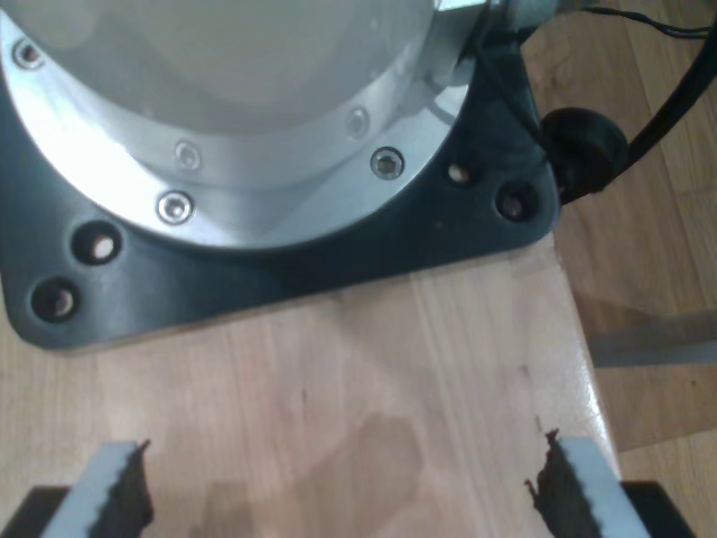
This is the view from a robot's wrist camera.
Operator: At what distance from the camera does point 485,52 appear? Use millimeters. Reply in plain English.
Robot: The camera is separated from point 485,52 by 193 mm.
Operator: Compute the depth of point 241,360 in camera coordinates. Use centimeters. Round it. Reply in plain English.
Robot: Seen from the camera, point 241,360 lies at a depth of 18 cm.
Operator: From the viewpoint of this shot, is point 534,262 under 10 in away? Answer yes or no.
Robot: Yes
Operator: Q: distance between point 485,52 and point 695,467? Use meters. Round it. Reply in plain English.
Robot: Straight-line distance, point 485,52 to point 695,467: 0.88 m.
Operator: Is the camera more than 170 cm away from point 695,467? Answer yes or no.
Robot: No
